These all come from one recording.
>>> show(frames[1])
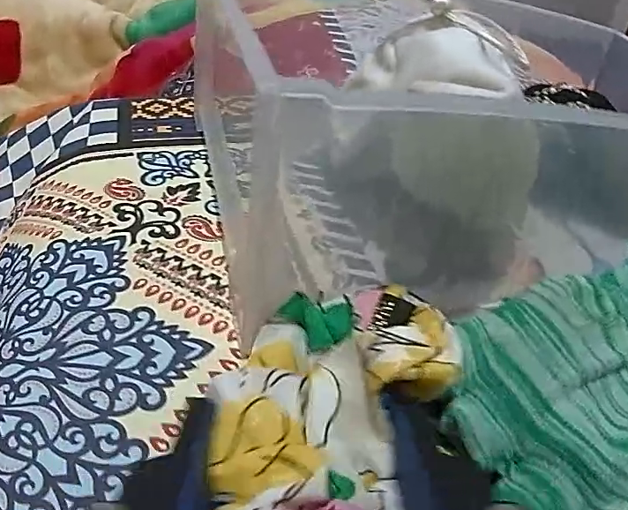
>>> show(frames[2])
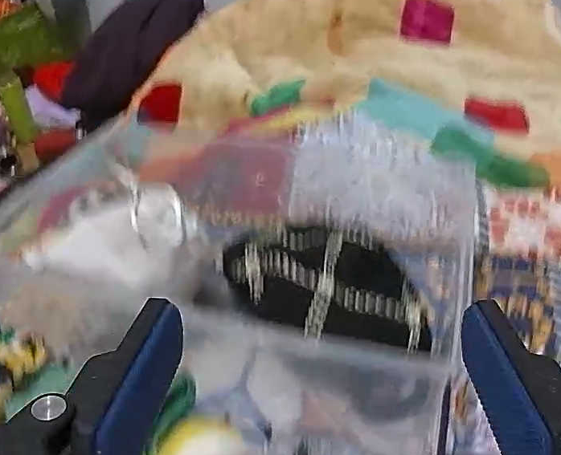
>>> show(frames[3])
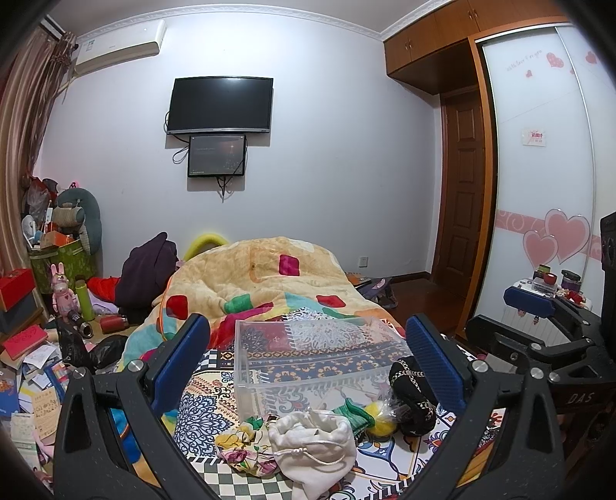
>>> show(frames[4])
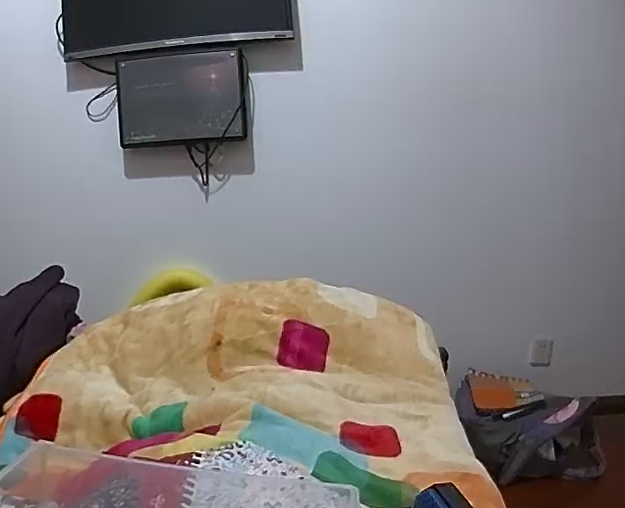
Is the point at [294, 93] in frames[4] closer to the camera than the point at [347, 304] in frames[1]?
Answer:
No
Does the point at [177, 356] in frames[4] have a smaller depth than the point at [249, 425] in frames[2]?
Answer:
No
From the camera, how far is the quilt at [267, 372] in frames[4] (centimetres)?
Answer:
Approximately 85.2 centimeters
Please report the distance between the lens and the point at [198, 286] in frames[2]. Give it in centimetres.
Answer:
Approximately 27.6 centimeters
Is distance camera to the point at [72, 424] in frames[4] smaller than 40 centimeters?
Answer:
No
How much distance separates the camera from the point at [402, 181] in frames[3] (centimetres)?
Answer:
Approximately 203.6 centimeters
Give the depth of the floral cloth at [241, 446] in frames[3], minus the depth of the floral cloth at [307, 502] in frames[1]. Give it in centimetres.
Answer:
8.6 centimeters
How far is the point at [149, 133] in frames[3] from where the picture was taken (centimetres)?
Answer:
Approximately 125.8 centimeters
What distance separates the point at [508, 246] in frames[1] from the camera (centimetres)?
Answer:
Approximately 15.6 centimeters
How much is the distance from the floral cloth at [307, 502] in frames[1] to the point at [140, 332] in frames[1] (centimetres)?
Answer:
Approximately 7.9 centimeters
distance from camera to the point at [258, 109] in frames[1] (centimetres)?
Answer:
Approximately 10.3 centimeters
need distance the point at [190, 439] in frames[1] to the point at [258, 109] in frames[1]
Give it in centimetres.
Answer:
Approximately 6.5 centimeters
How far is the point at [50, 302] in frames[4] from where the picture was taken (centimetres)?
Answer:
Approximately 107.0 centimeters
